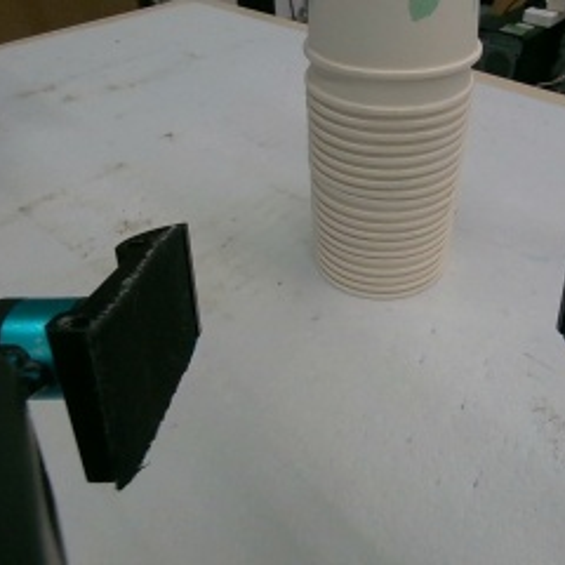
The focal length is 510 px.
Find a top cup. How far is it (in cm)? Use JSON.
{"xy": [389, 38], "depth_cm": 17.8}
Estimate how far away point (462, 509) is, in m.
0.179
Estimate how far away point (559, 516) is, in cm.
17.7
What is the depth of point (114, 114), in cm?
41.7
